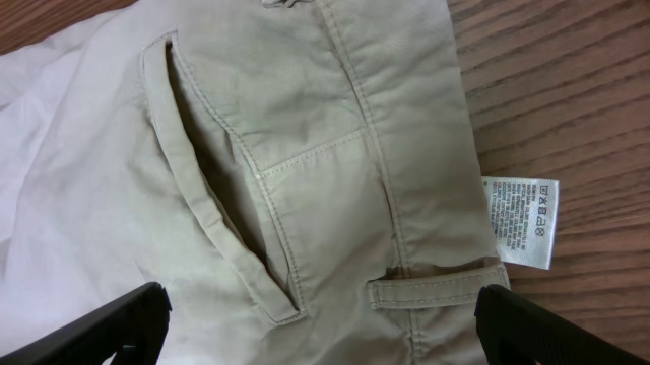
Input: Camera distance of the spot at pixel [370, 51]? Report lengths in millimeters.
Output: 157 mm.
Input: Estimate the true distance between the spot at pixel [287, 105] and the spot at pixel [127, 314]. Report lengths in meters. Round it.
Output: 0.12 m.
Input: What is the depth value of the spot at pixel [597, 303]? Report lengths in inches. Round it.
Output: 6 in.
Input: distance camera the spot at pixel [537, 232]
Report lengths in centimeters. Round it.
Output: 16 cm.
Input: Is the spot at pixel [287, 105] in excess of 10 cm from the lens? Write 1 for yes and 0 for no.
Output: 1
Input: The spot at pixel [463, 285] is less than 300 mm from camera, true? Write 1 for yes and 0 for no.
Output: 1
